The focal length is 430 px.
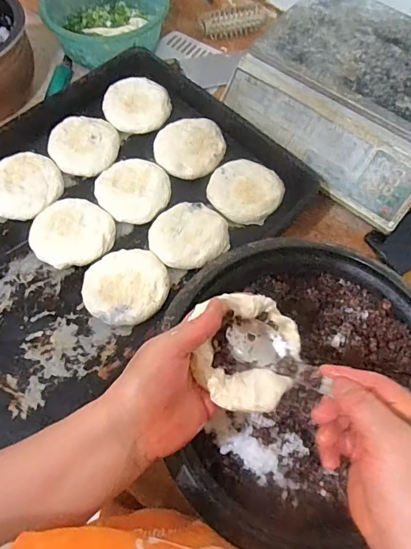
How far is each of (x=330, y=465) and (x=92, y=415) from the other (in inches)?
7.07

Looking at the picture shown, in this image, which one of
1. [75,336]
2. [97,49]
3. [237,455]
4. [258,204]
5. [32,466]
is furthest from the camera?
[97,49]

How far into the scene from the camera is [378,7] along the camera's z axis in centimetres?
68.5

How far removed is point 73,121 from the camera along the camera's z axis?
682 mm

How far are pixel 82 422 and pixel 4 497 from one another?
69mm

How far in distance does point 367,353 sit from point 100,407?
0.280 metres

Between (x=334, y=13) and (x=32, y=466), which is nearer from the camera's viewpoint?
(x=32, y=466)

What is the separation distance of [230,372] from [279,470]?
11.2 centimetres

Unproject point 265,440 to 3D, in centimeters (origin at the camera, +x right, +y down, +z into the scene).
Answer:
(5.6, 15.5, 41.0)

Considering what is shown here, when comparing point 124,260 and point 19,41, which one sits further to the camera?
point 19,41

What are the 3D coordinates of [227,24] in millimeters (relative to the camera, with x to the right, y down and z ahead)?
(41, -469, 800)

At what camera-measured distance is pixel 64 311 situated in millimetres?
571

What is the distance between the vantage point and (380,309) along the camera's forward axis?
1.534 ft

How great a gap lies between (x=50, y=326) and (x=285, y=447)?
0.331 meters

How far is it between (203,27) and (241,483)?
0.763m

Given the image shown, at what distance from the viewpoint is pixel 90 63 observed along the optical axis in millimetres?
756

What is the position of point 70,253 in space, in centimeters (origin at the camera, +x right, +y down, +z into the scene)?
(-18.6, -2.9, 59.5)

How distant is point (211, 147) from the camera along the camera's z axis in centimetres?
66.4

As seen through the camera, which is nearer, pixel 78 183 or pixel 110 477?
pixel 110 477

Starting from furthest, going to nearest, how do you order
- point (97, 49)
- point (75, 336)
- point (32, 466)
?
point (97, 49) → point (75, 336) → point (32, 466)

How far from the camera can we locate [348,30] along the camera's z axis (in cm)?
66.1

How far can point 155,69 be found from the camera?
72.8 cm

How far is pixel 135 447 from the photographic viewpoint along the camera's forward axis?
12.53 inches
